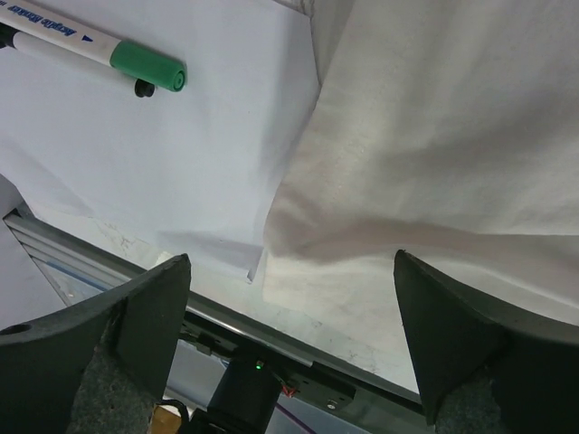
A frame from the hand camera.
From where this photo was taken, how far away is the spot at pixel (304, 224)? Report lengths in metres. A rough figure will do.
0.17 m
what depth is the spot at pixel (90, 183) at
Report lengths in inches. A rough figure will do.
10 in
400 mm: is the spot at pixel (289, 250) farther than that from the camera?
no
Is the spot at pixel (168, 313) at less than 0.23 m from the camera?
yes
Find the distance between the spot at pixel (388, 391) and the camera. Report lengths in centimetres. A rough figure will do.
34 cm
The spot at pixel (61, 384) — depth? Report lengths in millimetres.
67 mm
